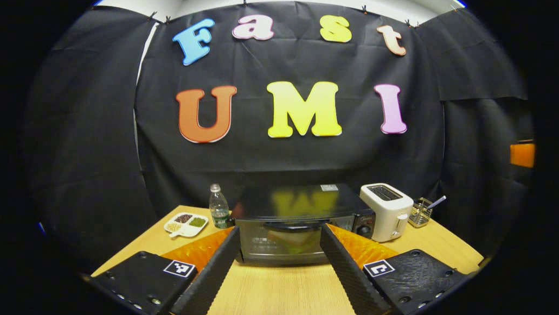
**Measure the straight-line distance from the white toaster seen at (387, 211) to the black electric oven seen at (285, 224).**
~27.8 cm.

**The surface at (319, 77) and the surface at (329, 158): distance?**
~42.3 cm.

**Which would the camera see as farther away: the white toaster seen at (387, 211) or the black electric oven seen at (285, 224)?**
The white toaster.

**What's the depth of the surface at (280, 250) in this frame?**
~33.8 cm.

